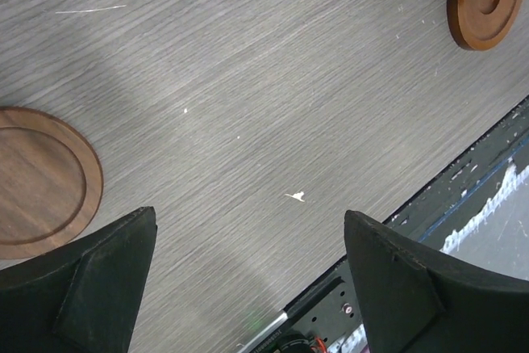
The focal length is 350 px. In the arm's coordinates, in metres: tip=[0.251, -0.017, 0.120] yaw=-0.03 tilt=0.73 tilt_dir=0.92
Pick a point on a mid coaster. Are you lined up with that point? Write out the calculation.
Mid coaster: at (9, 172)
Going straight down, the gripper lands at: (176, 158)
Error right in the image ≈ -0.097 m
Error up in the image ≈ 0.005 m (measured parallel to the ground, though from here the point appears below the landing spot)
Image right, in the arm's axes = (cos(yaw), sin(yaw)) = (cos(-0.03), sin(-0.03)) = (1.000, -0.030)
Image up, in the arm's axes = (-sin(yaw), cos(yaw)) = (0.030, 1.000)
Move = error right · image right + error up · image up = -0.097 · (1.000, -0.030) + 0.005 · (0.030, 1.000) = (-0.097, 0.008) m
New position = tip + move = (0.251, -0.017) + (-0.097, 0.008) = (0.154, -0.009) m
Distance to move = √((-0.097)² + 0.008²) = 0.097 m
Lined up (within 0.02 m)? 0.097 ≥ 0.02, so no
